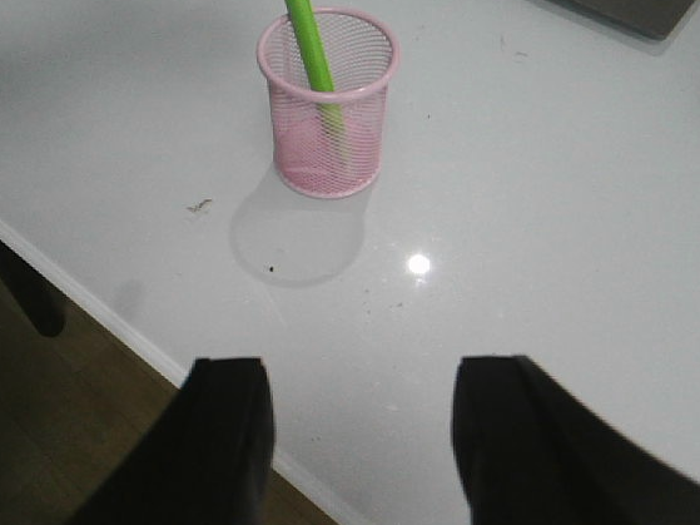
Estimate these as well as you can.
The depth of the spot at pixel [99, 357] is 1.233 m.
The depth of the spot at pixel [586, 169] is 0.471 m.
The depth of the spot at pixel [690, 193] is 0.462 m.
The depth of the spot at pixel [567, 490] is 0.083 m.
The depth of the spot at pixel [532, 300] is 0.408 m.
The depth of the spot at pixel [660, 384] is 0.380 m.
